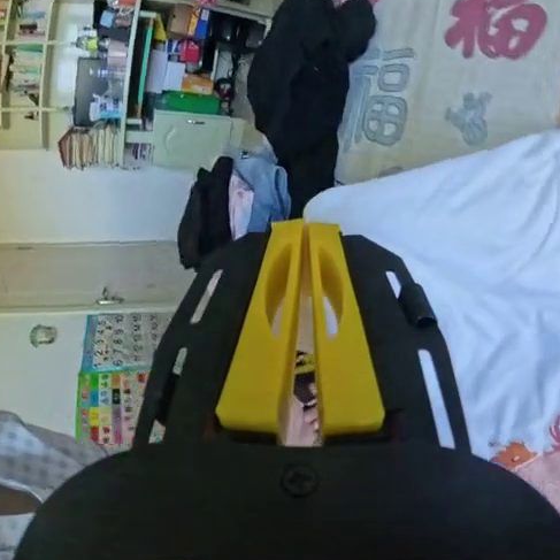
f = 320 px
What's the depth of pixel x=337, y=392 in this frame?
I'd estimate 0.068m.
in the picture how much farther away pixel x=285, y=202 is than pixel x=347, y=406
That's about 0.544m.
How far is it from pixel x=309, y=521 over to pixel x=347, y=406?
Roughly 0.026m in a straight line.
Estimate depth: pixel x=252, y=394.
Maybe 0.068m.
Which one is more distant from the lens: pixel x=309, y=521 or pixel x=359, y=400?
I'd go with pixel x=359, y=400.
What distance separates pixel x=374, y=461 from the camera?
Depth: 0.051m.
